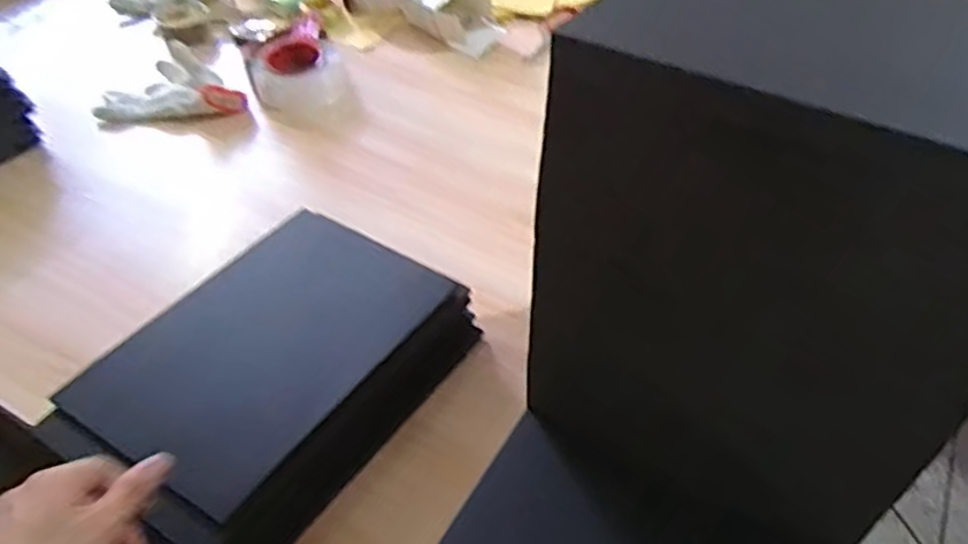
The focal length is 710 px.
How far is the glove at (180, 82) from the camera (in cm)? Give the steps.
Opposite edges: (92, 109), (247, 97)
True size ≈ 21.0 cm
Apparent size = √((247 − 92)² + (109 − 97)²) = 155 px
Depth = focal length × true size / apparent size = 710 × 21.0 / 155 = 96.2 cm
